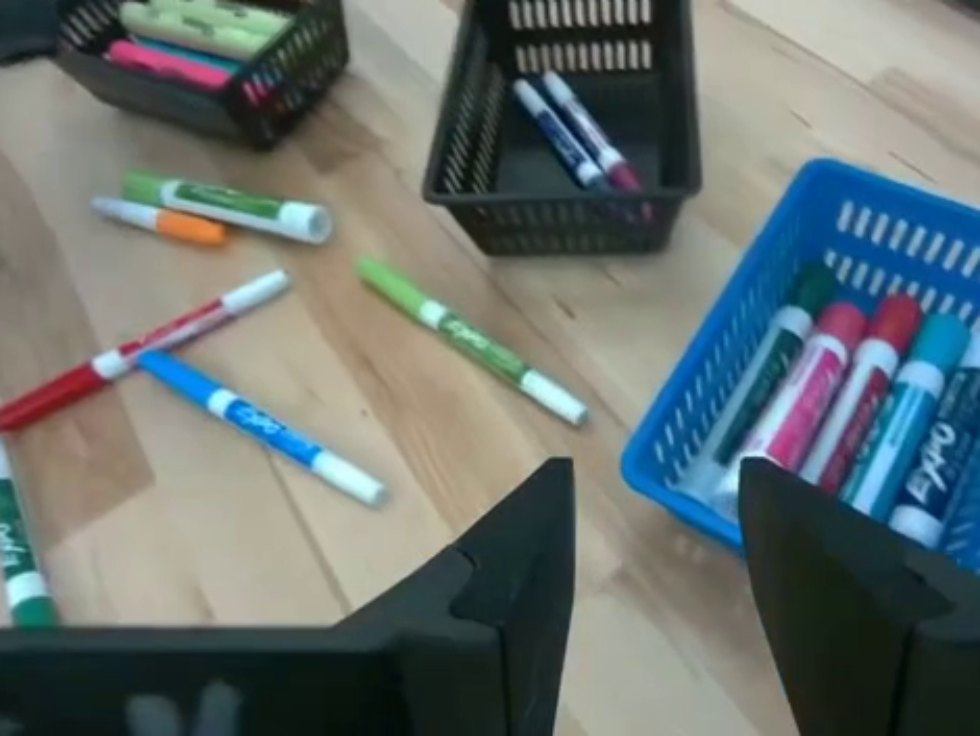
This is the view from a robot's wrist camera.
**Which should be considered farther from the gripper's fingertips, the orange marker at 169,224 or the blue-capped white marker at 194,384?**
orange marker

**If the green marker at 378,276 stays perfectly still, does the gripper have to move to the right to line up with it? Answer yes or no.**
No

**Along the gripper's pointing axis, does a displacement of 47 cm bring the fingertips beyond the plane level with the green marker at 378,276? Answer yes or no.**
Yes

